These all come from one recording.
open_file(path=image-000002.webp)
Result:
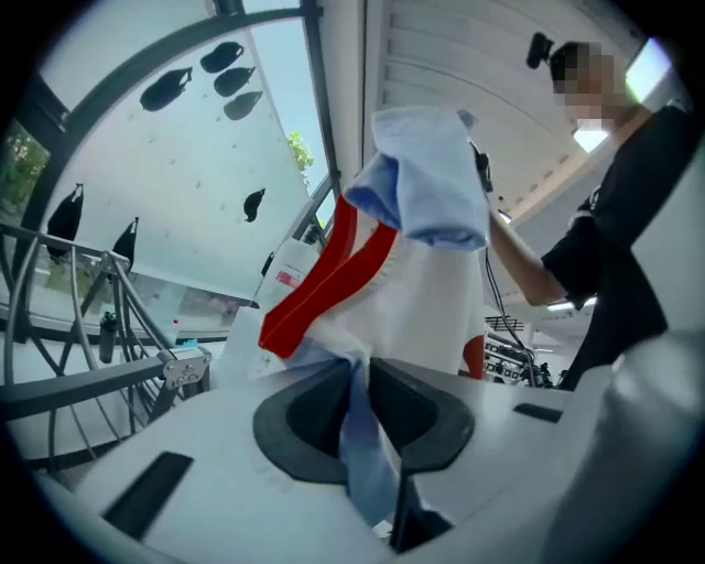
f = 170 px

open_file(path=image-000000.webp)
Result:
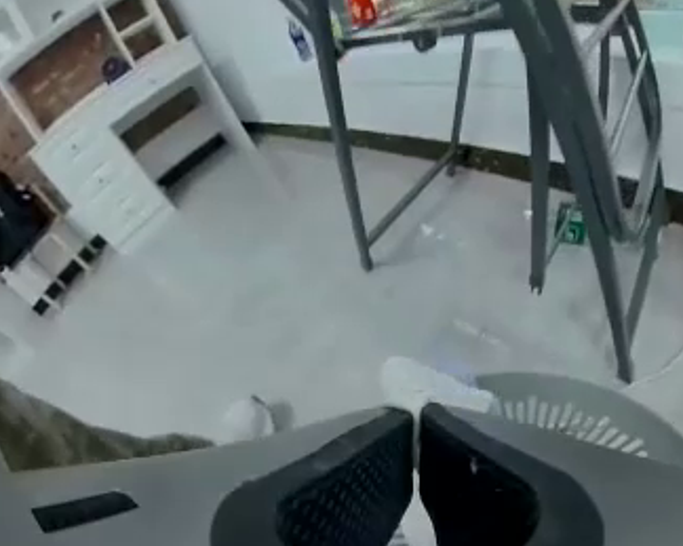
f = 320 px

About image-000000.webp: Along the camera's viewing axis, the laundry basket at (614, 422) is 0.21 m out.
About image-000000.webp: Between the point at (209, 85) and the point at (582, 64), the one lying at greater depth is the point at (209, 85).
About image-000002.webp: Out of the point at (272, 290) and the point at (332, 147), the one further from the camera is the point at (332, 147).
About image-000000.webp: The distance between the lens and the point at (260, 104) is 1.85 m.
